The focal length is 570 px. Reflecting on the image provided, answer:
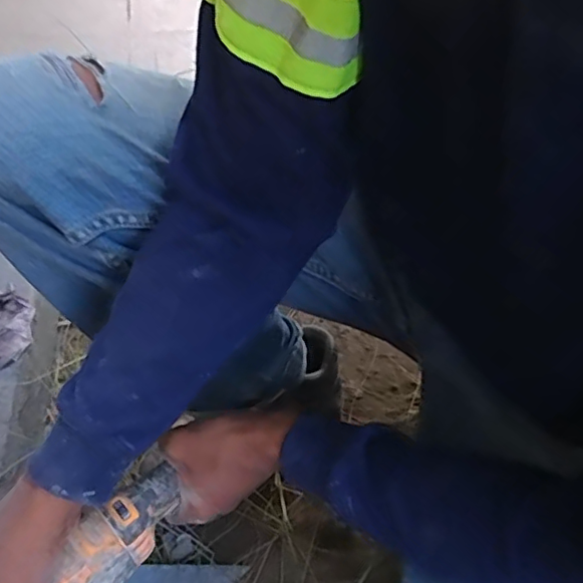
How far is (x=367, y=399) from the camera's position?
75.1 cm

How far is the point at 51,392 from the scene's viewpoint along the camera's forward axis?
730 mm

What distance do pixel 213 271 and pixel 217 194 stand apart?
0.05 m

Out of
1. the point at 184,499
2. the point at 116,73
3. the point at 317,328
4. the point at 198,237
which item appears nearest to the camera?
the point at 198,237

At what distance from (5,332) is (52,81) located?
415 mm

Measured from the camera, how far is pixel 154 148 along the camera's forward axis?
0.39m

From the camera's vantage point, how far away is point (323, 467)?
369 mm

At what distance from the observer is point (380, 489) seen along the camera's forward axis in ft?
1.12

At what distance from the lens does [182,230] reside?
0.35m

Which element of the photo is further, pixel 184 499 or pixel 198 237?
pixel 184 499

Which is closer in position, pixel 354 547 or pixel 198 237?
pixel 198 237

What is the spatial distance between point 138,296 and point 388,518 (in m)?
0.21

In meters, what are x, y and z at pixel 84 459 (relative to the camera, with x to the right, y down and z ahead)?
(-0.130, 0.105, 0.351)

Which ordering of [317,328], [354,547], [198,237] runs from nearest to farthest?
[198,237] < [354,547] < [317,328]

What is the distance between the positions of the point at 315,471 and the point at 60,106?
28.0cm

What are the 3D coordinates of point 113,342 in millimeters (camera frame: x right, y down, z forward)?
(-116, 34, 371)

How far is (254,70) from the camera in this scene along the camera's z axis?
0.29 meters

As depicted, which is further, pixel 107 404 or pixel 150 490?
pixel 150 490

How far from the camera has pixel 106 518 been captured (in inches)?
15.83

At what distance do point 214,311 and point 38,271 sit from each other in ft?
0.53

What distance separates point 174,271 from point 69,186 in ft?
0.28

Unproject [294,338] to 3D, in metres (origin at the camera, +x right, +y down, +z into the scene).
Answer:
(0.003, 0.052, 0.620)

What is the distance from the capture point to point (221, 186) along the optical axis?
33.4 cm
